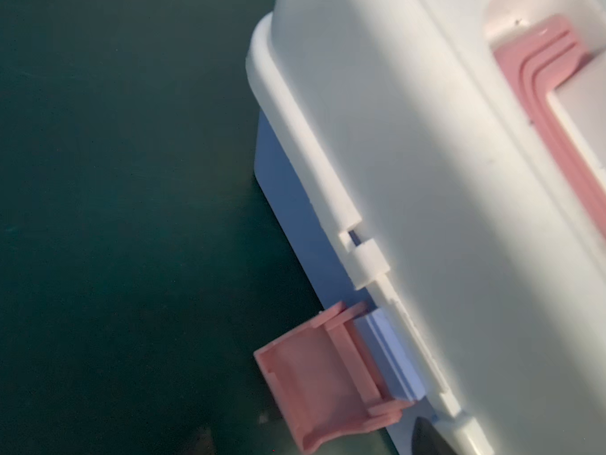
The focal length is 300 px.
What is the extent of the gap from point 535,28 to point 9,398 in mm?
232

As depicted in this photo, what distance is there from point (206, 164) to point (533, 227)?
164 mm

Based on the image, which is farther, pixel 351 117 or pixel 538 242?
pixel 351 117

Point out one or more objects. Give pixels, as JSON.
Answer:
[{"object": "pink latch", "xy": [320, 384]}]

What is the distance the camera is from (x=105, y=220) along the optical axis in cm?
15.7

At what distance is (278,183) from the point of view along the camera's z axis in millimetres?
160

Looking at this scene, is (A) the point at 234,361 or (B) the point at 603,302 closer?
(B) the point at 603,302

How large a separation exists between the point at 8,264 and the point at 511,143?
19.9 cm

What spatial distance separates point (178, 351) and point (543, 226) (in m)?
0.15

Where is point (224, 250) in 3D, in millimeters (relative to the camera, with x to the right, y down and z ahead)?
(-44, 13, 167)

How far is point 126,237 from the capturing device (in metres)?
0.16

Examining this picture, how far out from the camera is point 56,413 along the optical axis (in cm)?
12.4

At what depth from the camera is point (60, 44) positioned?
18.7 centimetres

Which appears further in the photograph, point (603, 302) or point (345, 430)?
point (345, 430)

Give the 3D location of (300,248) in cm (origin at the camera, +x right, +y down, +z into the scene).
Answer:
(-0.1, 1.2, 16.5)

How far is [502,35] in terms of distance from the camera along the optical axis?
0.306 feet

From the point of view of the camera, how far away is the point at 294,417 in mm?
120

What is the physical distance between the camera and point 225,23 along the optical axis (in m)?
0.23
